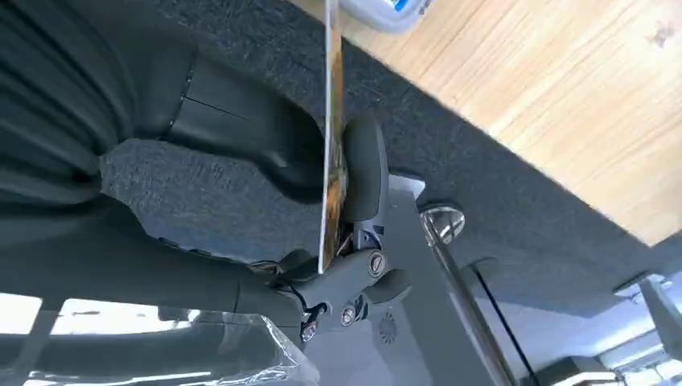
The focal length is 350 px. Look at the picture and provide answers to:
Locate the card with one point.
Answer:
[331,153]

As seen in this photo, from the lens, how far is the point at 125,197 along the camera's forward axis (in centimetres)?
113.4

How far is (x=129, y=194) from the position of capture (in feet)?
3.705

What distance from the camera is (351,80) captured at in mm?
1029

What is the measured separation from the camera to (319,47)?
956mm
